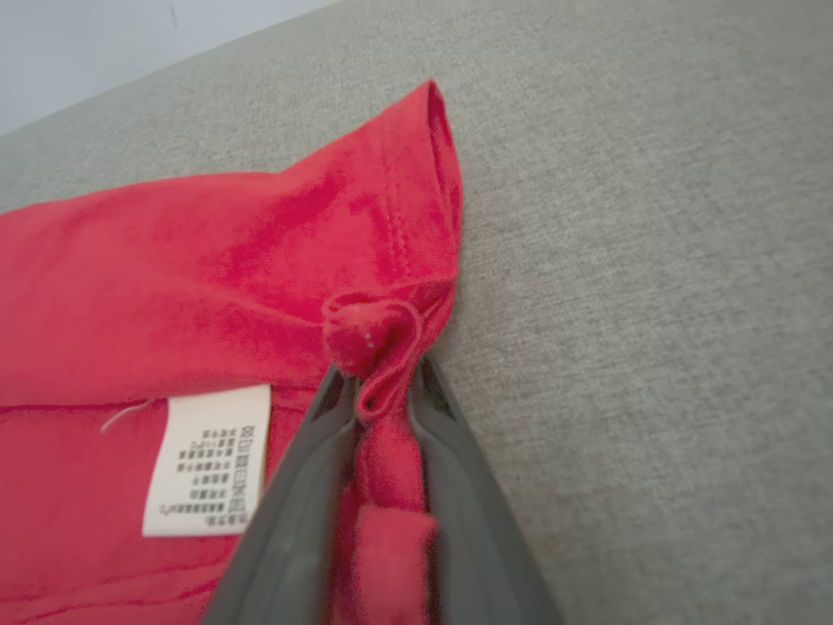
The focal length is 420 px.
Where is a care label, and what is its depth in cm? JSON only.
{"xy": [207, 476], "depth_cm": 9.5}
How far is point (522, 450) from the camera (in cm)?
8.5
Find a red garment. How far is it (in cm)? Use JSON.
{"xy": [126, 296], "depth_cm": 11.7}
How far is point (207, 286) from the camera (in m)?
0.117
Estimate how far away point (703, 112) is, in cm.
11.8
